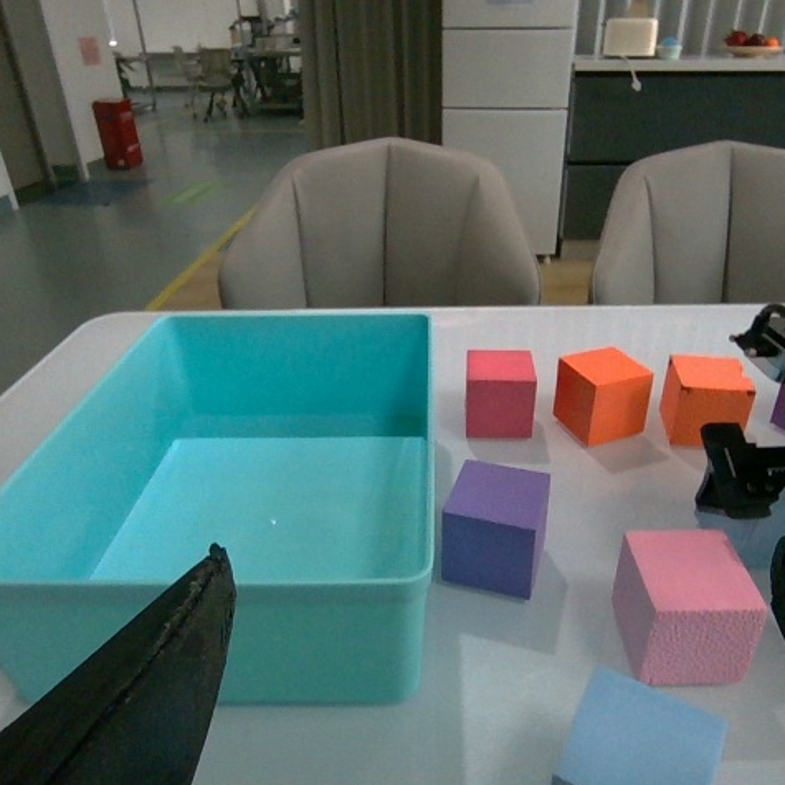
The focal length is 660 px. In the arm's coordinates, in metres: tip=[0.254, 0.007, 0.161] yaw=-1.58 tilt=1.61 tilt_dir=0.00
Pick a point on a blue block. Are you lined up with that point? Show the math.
Blue block: at (640, 744)
Spot straight below the gripper: below the image
Offset right in the image ≈ 0.088 m
Offset up in the image ≈ 0.097 m
Image right, in the arm's axes = (cos(yaw), sin(yaw)) = (cos(-1.58), sin(-1.58)) = (-0.009, -1.000)
Image up, in the arm's axes = (-sin(yaw), cos(yaw)) = (1.000, -0.009)
Move = offset right * image right + offset up * image up = 0.088 * (-0.009, -1.000) + 0.097 * (1.000, -0.009) = (0.096, -0.089) m
New position = tip + move = (0.254, 0.007) + (0.096, -0.089) = (0.350, -0.082) m
Distance to move = sqrt(0.096^2 + (-0.089)^2) = 0.131 m
Lined up (within 0.02 m)? 0.131 >= 0.02, so no
